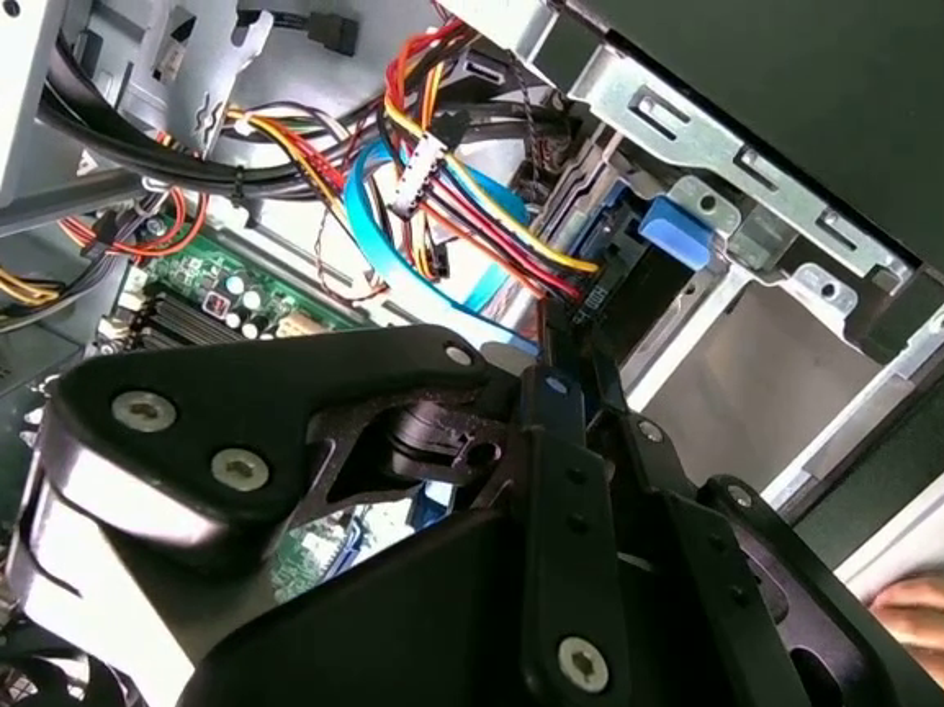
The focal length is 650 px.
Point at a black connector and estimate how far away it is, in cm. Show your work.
Pixel: (332, 31)
Edges: (308, 24), (358, 40)
Size in the image = √((358 - 308)² + (40 - 24)²) = 52 px
Actual size ≈ 2.1 cm
Distance = focal length · actual size / size in the image = 650 · 2.1 / 52 = 26.2 cm
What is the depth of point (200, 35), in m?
0.220
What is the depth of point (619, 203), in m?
0.157
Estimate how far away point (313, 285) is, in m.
0.309
